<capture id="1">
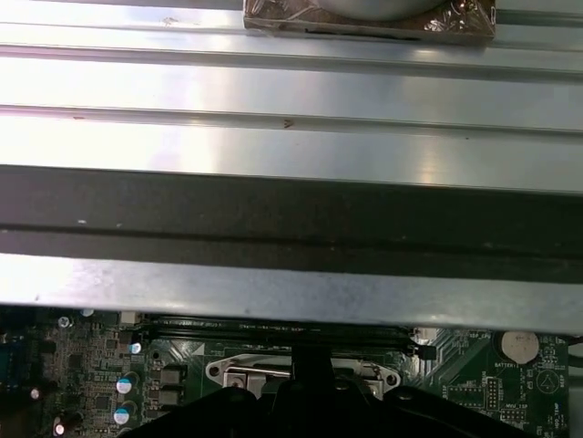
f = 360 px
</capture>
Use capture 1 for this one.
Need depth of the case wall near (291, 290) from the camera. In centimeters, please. 4.8 cm
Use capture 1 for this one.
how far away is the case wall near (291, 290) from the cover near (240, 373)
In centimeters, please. 15.8 cm
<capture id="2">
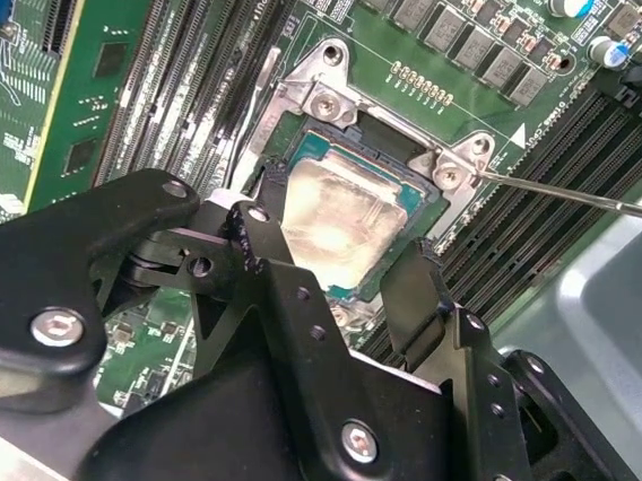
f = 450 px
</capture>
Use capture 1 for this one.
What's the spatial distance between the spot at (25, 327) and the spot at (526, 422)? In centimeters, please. 27.3 cm
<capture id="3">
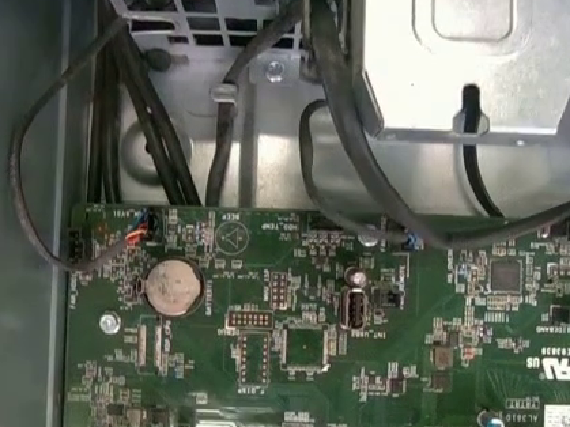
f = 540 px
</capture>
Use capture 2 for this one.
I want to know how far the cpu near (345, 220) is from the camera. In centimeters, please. 15.1 cm
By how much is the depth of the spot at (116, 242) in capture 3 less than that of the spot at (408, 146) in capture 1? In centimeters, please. 4.9 cm
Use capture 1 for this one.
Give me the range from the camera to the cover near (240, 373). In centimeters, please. 18.7 cm
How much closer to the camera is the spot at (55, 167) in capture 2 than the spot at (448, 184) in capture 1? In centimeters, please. 10.9 cm
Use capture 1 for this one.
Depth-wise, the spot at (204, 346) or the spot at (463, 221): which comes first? The spot at (463, 221)
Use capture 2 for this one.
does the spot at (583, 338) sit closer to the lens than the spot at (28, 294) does Nope
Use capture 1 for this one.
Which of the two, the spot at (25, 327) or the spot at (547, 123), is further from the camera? The spot at (547, 123)
